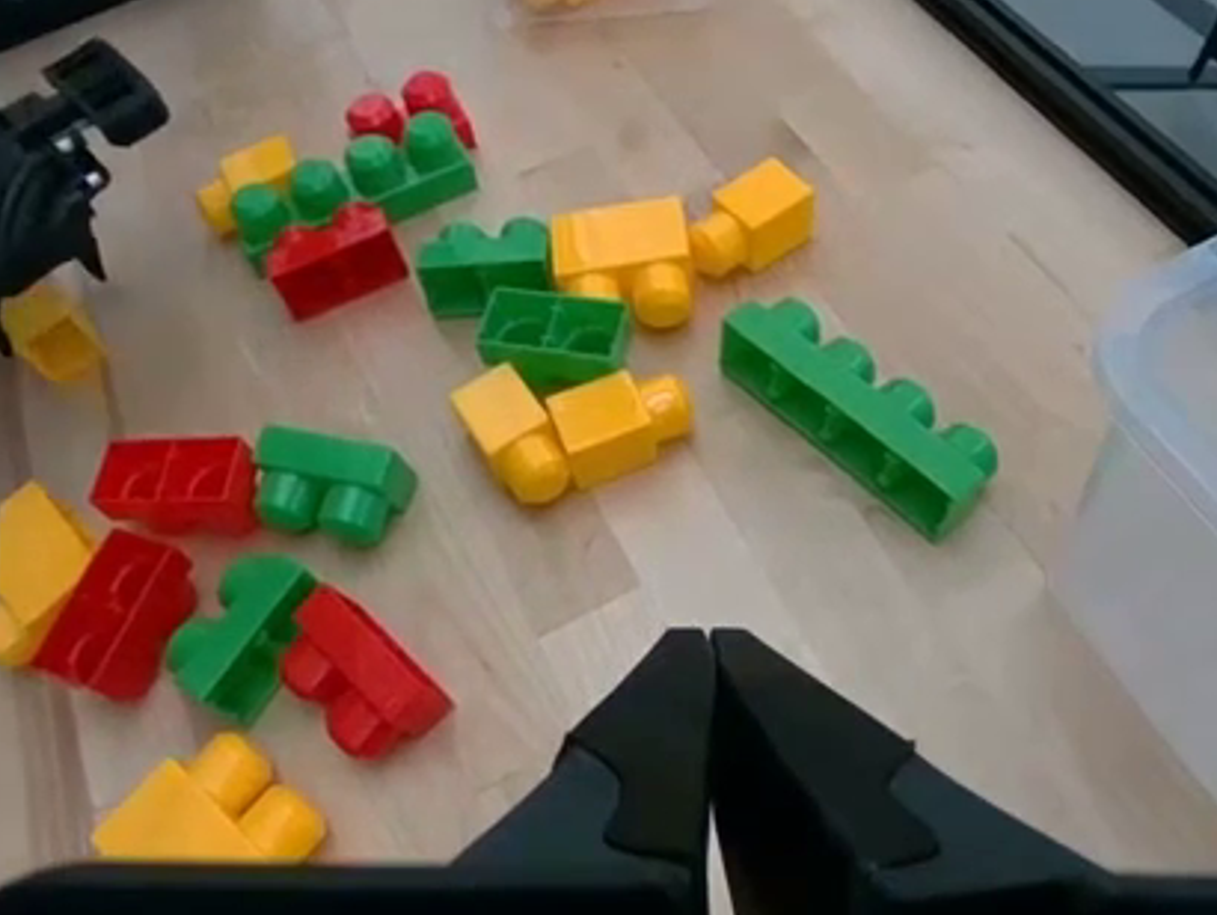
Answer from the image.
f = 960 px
**If you stood in front of the camera looking at it, would the small green block at (224, 649) be on your left?**
No.

**If one sentence says the red block at (351, 669) is not left of centre and another says the red block at (351, 669) is not right of centre, which sentence is wrong, the second or the first?**
The first.

